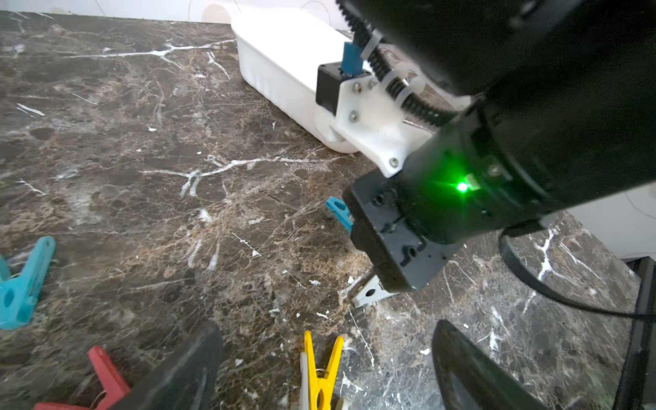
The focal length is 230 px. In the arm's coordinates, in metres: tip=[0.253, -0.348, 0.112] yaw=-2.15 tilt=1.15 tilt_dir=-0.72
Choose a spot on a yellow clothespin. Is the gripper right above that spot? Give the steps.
Yellow clothespin: at (320, 385)
Where the gripper would land: (285, 361)
Error right in the picture ~ 0.025 m
Error up in the picture ~ -0.014 m
Picture right, in the arm's axes = (cos(yaw), sin(yaw)) = (cos(-2.15), sin(-2.15)) = (-0.547, -0.837)
Picture up, in the arm's axes = (-sin(yaw), cos(yaw)) = (0.837, -0.547)
Move = error right * picture right + error up * picture up = 0.025 * (-0.547, -0.837) + (-0.014) * (0.837, -0.547) = (-0.025, -0.013) m
Target = tip + move = (0.253, -0.348) + (-0.025, -0.013) = (0.228, -0.361) m
Distance to move = sqrt((-0.025)**2 + (-0.013)**2) = 0.028 m
Lined up (within 0.02 m)? 0.028 >= 0.02, so no
